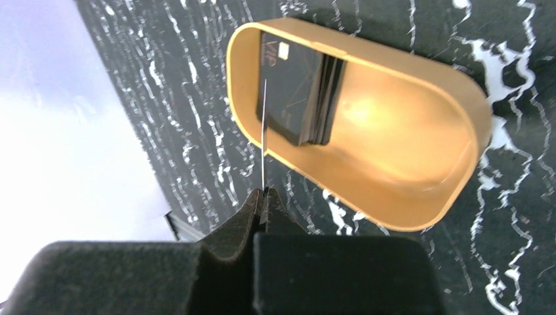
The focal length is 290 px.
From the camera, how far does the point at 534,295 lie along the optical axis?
186mm

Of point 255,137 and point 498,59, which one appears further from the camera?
point 255,137

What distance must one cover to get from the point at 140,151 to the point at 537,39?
0.757m

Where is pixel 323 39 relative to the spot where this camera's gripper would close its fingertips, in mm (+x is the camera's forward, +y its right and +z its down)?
(28, 36, -93)

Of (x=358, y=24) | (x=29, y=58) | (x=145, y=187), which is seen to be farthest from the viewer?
(x=145, y=187)

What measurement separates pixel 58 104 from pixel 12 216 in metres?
0.252

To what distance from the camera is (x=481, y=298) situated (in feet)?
0.704

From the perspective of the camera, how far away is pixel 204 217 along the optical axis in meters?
0.592

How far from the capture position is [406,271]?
31mm

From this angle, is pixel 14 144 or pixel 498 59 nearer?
pixel 498 59

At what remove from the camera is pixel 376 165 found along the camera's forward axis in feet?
0.729

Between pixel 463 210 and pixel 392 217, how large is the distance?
0.171 ft

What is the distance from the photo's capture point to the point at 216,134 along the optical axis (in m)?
0.398

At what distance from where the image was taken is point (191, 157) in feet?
1.634

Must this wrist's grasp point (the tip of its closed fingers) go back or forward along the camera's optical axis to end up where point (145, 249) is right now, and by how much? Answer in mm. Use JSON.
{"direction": "back", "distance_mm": 117}

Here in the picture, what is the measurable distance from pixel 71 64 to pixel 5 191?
0.967 ft

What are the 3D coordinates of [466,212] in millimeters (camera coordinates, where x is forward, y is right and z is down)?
(193, 129, 35)

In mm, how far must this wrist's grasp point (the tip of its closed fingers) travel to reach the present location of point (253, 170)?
220

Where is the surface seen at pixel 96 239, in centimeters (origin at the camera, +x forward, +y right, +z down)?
(69.4, -45.0, 19.4)

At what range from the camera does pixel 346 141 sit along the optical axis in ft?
0.766

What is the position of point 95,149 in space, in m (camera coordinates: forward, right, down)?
(0.671, -0.436, -0.025)

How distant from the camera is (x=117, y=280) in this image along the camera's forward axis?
30 millimetres

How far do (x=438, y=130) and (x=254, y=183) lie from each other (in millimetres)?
249

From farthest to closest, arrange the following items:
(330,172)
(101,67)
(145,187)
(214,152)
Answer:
(145,187) → (101,67) → (214,152) → (330,172)

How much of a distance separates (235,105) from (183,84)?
0.185m

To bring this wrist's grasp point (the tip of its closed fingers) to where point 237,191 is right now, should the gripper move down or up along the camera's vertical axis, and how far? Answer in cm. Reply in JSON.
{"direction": "down", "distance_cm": 3.0}

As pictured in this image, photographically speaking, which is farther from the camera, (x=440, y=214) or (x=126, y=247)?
(x=440, y=214)
